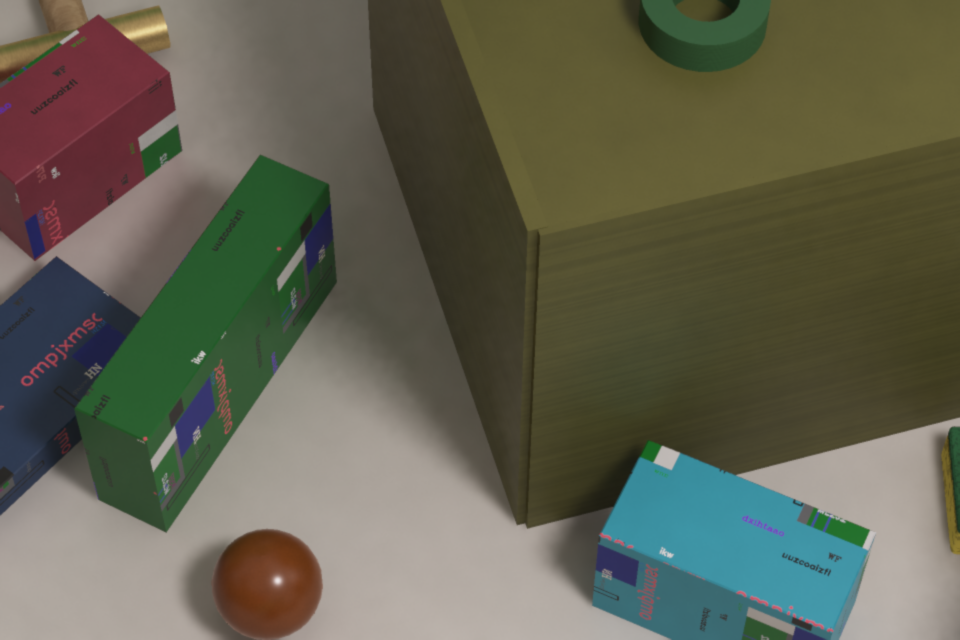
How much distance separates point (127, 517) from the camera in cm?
126.1

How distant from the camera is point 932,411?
1.283 m

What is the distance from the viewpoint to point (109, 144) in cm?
133.7

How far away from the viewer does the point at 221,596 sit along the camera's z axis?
1.189 meters

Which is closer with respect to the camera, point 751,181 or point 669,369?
point 751,181

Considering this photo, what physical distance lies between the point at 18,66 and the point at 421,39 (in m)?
0.327

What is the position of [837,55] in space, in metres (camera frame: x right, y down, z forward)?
(0.166, -0.123, 1.095)

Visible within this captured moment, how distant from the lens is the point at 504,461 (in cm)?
124.9

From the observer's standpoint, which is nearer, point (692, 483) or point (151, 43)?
point (692, 483)

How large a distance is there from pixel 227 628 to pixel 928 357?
1.285 feet

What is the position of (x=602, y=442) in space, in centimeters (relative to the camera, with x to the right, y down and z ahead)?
(6.3, 6.3, 120.5)

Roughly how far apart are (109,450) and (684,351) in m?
0.299

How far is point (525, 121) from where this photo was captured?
42.23 inches

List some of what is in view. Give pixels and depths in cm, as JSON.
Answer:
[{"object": "ball", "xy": [267, 584], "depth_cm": 117.9}]

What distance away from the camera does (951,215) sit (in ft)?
3.684

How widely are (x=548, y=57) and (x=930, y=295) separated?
238 millimetres

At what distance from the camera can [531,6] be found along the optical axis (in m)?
1.111

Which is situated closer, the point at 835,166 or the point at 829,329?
the point at 835,166
